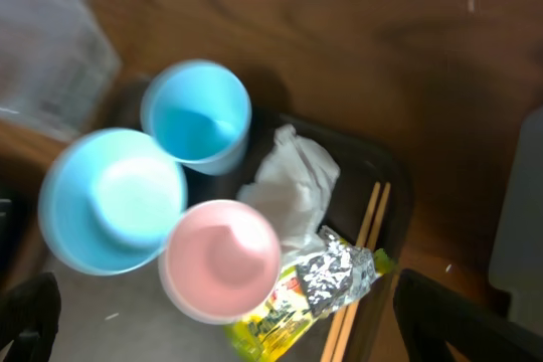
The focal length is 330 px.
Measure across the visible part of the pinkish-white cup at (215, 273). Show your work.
True size ~ 7.8 cm
Edge pixels: (193, 318), (249, 206)
Apparent size = sqrt((249 - 193)**2 + (318 - 206)**2) = 125 px
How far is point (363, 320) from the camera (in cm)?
26.6
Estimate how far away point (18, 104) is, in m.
0.246
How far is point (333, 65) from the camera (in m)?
0.325
